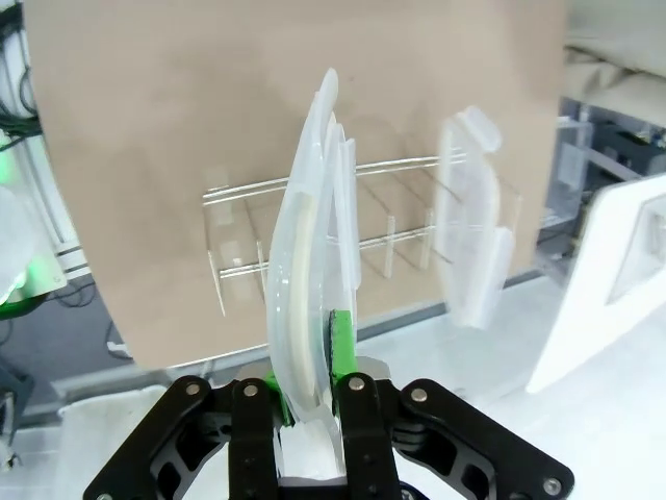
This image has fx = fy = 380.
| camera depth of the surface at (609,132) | 1.65 m. |
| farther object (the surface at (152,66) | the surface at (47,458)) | The surface at (47,458). |
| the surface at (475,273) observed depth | 0.31 m. |
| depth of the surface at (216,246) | 0.38 m. |
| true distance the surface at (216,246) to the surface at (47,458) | 1.75 m. |
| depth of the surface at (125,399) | 1.48 m. |
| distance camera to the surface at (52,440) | 1.32 m. |
